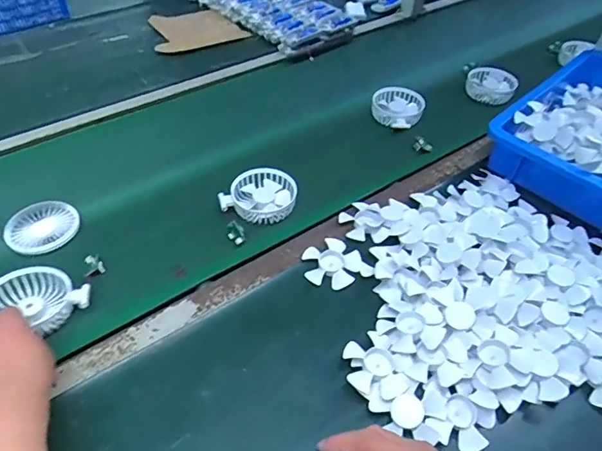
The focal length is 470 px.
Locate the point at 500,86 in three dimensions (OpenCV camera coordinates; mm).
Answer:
(379, -265, 901)

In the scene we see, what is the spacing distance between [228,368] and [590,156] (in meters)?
0.54

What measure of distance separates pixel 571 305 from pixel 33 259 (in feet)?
2.13

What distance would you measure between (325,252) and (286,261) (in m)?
0.05

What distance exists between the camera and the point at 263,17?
102.5cm

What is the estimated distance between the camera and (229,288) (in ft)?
1.88

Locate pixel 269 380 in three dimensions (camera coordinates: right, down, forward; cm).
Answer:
(-3.3, 16.1, 49.4)

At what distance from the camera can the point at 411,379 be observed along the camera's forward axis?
480 mm

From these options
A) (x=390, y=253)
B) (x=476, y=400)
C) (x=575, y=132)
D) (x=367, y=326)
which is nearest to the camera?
(x=476, y=400)

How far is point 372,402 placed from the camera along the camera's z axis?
473mm

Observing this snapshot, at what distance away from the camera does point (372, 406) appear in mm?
472

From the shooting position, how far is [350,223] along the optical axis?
64.2 centimetres

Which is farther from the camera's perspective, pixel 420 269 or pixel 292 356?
pixel 420 269

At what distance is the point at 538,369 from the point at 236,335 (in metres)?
0.31

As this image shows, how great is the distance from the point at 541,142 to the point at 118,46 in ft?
2.69

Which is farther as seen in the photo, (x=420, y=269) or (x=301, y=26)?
(x=301, y=26)

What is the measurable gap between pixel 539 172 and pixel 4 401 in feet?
2.24

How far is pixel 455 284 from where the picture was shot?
0.56m

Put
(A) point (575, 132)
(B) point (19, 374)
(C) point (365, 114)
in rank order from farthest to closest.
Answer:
1. (C) point (365, 114)
2. (A) point (575, 132)
3. (B) point (19, 374)

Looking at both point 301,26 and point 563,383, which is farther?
point 301,26

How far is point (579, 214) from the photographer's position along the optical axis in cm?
67.1

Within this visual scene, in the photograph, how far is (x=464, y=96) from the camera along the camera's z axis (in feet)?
3.02

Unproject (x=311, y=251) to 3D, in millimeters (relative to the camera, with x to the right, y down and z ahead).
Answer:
(14, 33, 606)
